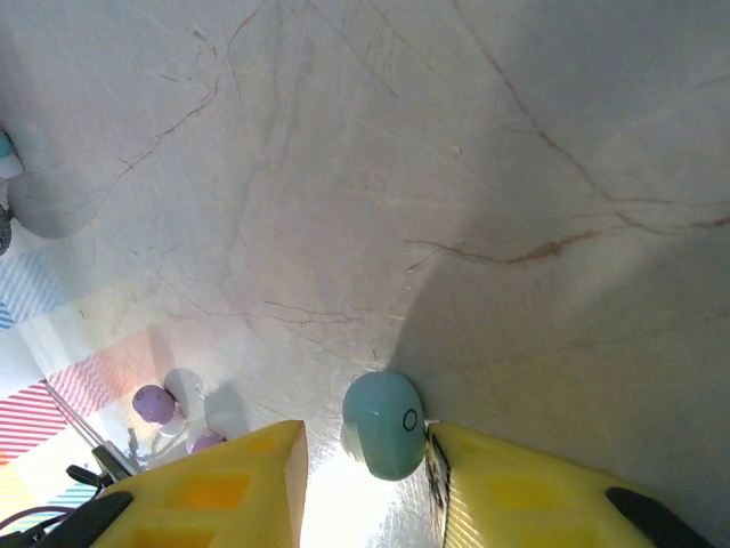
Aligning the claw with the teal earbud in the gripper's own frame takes 0.3 cm to the right and 1.0 cm up.
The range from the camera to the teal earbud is 8.4 cm.
